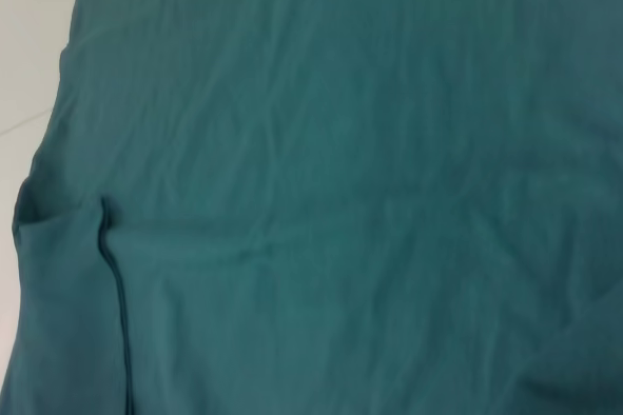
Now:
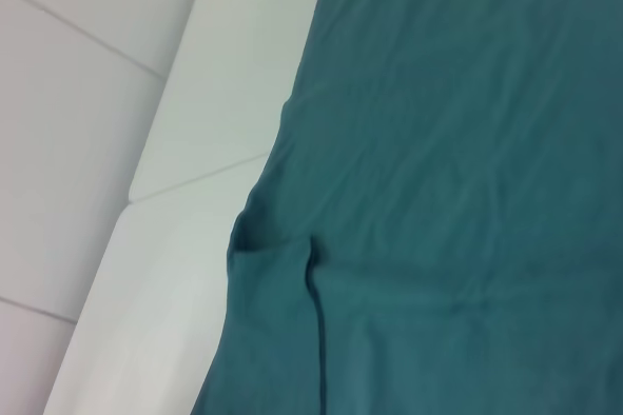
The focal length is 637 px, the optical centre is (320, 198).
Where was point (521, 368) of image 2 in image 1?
[303, 306]
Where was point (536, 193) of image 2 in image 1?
[307, 132]
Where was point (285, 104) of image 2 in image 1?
[62, 53]
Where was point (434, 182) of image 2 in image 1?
[217, 129]
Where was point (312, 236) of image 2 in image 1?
[103, 198]
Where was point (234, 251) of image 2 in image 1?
[20, 224]
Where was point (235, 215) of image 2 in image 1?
[20, 183]
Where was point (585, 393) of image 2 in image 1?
[358, 322]
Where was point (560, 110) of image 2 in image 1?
[323, 45]
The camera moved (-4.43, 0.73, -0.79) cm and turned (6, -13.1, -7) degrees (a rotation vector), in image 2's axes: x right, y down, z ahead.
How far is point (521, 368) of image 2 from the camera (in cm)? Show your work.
Same point in image 1: (303, 306)
Lens distortion: small
Without the rotation = (303, 306) rotated by (-6, 13.1, 7) degrees = (434, 385)
Shift in x = 434 − 521 = -87 px
Pixels from centre = 434 − 320 = 114 px
Depth = (focal length × move right − pixels from centre × move ahead) / shift = (637 × (-4.43) − 114 × (-0.79)) / (-87) = (-2821.91 − (-90.06)) / (-87) = -2731.85 / (-87) = 31.4 cm
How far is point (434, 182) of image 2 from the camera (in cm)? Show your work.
Same point in image 1: (217, 129)
Lens distortion: small
Without the rotation = (217, 129) rotated by (-6, 13.1, 7) degrees = (369, 193)
Shift in x = 369 − 434 = -65 px
Pixels from centre = 369 − 320 = 49 px
Depth = (focal length × move right − pixels from centre × move ahead) / shift = (637 × (-4.43) − 49 × (-0.79)) / (-65) = (-2821.91 − (-38.71)) / (-65) = -2783.2 / (-65) = 42.8 cm
